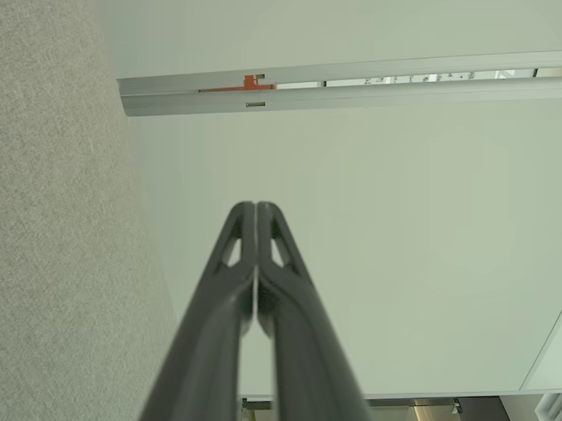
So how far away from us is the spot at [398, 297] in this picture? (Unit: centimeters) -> Approximately 108.0 centimeters.
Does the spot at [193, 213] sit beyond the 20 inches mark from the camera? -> Yep.
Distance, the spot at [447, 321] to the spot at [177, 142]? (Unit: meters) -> Approximately 0.875 meters.
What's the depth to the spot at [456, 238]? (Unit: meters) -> Approximately 0.978 meters.
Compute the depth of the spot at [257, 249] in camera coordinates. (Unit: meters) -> Approximately 0.087 meters.
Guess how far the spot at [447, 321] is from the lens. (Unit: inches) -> Approximately 45.5 inches.
